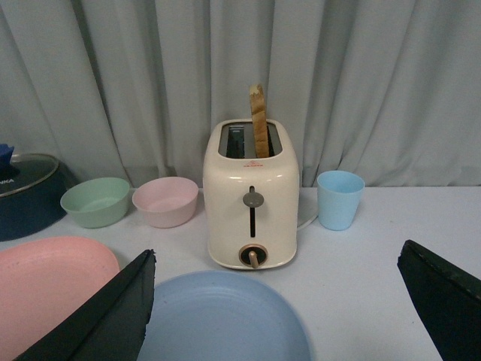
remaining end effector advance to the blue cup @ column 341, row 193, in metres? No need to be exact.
Around 0.31 metres forward.
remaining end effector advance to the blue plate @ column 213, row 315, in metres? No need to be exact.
Around 0.16 metres forward.
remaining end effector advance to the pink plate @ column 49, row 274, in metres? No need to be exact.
Around 0.23 metres forward.
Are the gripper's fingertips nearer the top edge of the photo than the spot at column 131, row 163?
No.
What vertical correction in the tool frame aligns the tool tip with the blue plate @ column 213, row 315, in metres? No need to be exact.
It's 0.25 metres down in the gripper's frame.
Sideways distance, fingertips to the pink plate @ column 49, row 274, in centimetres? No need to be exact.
28 centimetres to the left, approximately.
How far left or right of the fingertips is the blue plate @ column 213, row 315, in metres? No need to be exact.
Probably 0.04 metres to the left.
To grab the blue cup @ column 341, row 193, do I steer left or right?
Hmm, right.
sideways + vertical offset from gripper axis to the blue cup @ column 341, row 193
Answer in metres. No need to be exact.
Move 0.14 metres to the right and 0.17 metres down.
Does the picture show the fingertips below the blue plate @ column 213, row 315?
No.
